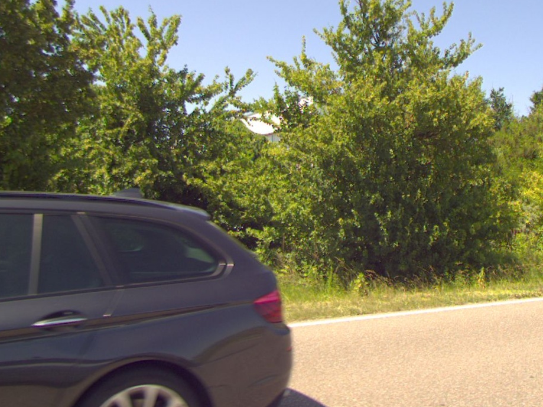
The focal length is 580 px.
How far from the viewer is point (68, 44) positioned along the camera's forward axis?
9167 mm

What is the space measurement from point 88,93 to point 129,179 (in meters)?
5.61

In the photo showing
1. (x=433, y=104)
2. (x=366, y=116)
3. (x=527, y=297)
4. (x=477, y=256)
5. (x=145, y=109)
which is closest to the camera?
(x=527, y=297)

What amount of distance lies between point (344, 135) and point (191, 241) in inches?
394

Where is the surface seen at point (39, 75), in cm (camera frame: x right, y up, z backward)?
(-372, 196, -942)

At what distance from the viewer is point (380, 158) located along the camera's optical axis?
13032mm

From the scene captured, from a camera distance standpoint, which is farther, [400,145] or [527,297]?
[400,145]

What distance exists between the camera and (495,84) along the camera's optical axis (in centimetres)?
4180

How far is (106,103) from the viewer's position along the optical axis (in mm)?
13948

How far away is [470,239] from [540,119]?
12.4 metres

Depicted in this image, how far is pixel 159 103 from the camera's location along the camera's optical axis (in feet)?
50.5

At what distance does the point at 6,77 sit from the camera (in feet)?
30.1

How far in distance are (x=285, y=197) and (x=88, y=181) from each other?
15.6 feet

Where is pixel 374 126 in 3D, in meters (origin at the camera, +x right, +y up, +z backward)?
(2.41, 1.71, -13.40)

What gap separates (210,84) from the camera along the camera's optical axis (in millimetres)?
15243

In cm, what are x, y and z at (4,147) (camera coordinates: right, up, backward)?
(-413, 84, -913)

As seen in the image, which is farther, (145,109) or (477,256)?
(145,109)

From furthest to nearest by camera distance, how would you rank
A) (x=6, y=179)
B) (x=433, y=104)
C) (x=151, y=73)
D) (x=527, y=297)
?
(x=151, y=73)
(x=433, y=104)
(x=6, y=179)
(x=527, y=297)

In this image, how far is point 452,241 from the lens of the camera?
13.2 metres

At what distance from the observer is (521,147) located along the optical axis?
22269 mm

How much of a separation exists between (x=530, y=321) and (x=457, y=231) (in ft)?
21.2

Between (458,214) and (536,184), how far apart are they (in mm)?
8159

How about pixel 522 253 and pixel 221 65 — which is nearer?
pixel 522 253
